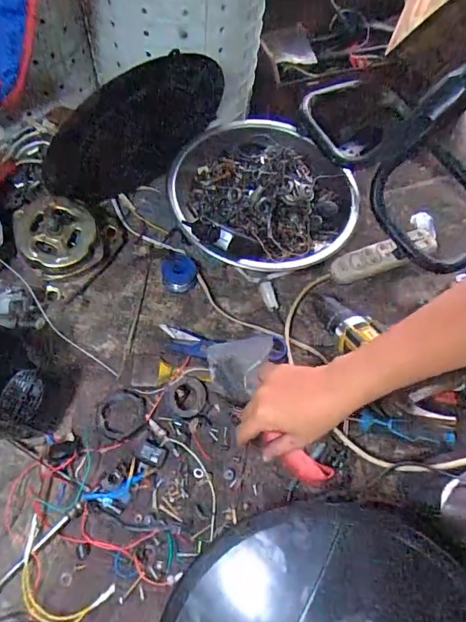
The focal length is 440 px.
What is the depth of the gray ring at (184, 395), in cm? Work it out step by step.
Endpoints: (186, 376), (186, 419)
True span ≈ 5.8 cm
Apparent span = 419 − 376 = 43 px
Distance = focal length × true span ÷ apparent span = 440 × 5.8 ÷ 43 = 59.3 cm
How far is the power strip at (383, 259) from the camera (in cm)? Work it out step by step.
Endpoints: (330, 275), (433, 238)
True span ≈ 17.6 cm
Apparent span = √((433 − 330)² + (275 − 238)²) = 109 px
Distance = focal length × true span ÷ apparent span = 440 × 17.6 ÷ 109 = 71.0 cm
